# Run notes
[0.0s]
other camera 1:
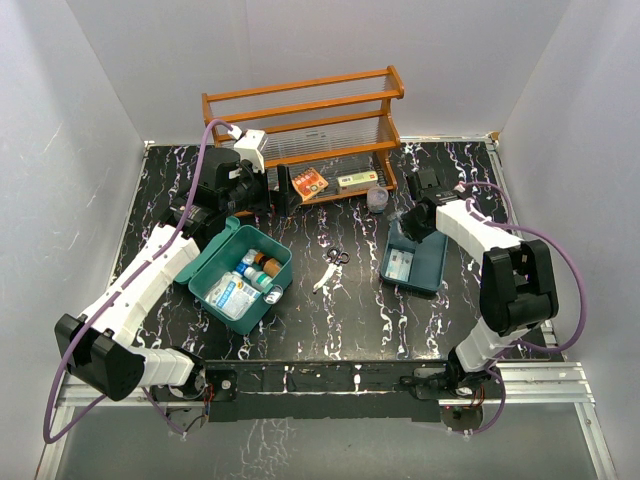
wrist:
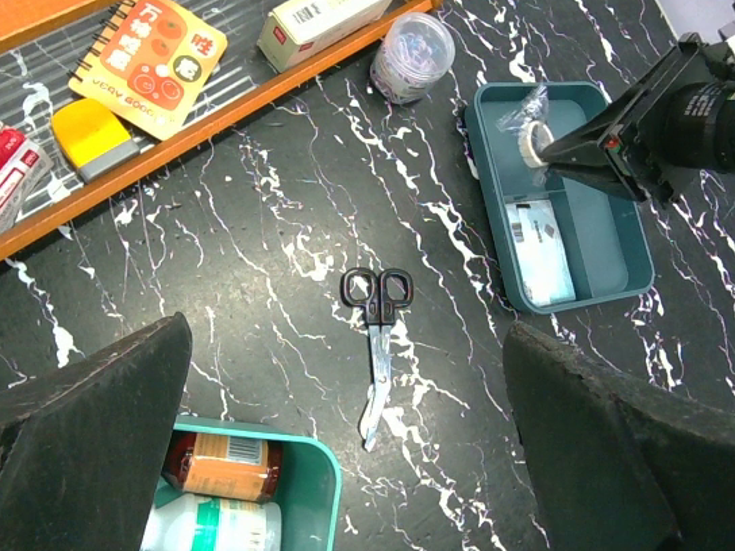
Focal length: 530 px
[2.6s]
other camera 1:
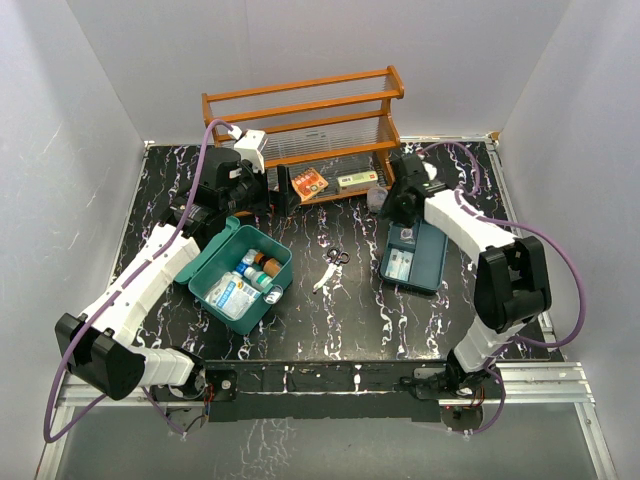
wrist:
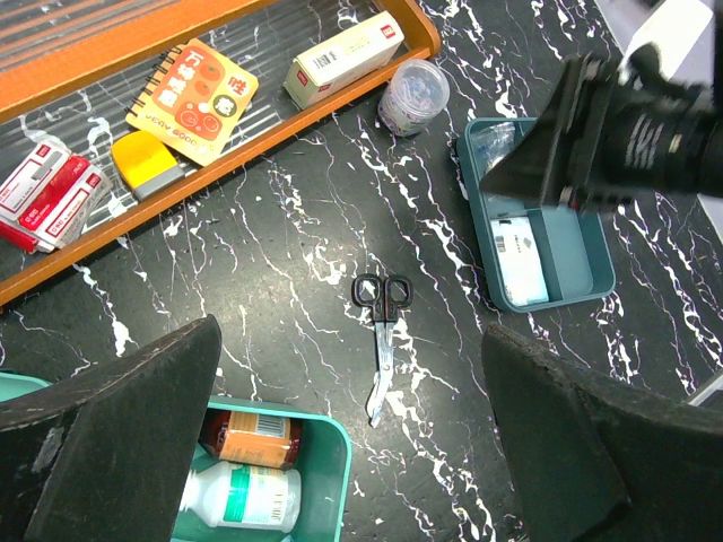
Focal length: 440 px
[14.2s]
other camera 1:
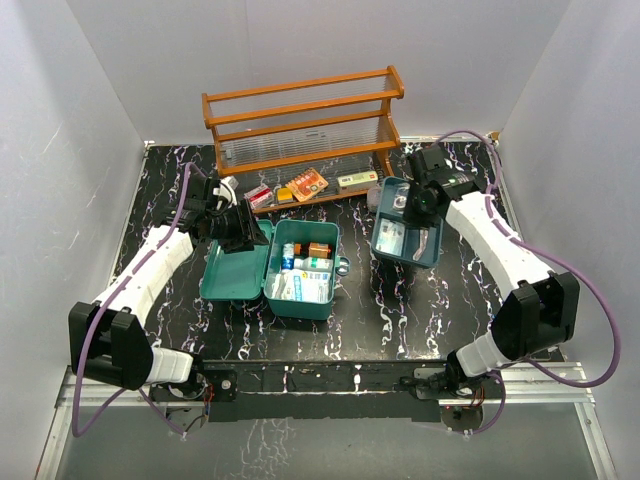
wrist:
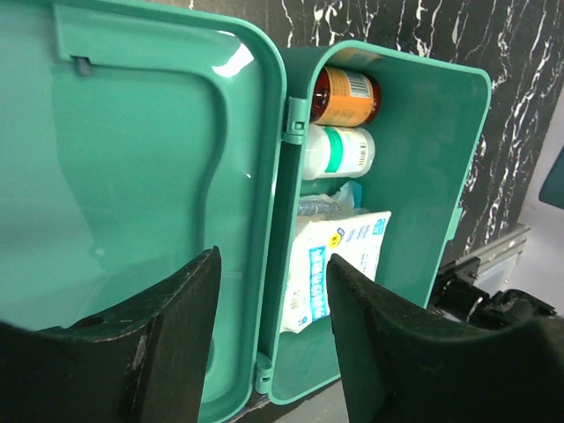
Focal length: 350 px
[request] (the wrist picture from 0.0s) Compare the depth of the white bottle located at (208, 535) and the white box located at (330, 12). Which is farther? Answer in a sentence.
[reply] The white box is the farther one.
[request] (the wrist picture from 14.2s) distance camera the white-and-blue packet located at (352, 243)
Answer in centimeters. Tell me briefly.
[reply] Roughly 27.8 centimeters from the viewpoint.
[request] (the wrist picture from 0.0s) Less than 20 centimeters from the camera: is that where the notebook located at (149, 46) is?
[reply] No.
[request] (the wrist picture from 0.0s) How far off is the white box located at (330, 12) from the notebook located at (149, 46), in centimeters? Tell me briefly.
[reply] Approximately 14.1 centimeters.
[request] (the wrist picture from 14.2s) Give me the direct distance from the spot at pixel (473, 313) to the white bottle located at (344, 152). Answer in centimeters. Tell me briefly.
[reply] About 41.0 centimeters.
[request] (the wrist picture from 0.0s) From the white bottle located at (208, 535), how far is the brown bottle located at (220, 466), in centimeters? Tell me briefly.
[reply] About 4.0 centimeters, straight-line.
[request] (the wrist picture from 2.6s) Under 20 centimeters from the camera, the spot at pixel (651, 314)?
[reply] No.
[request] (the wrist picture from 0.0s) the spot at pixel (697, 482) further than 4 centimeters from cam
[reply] Yes.
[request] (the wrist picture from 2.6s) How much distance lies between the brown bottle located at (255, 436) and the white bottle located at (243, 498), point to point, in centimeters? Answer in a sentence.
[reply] My estimate is 4.4 centimeters.
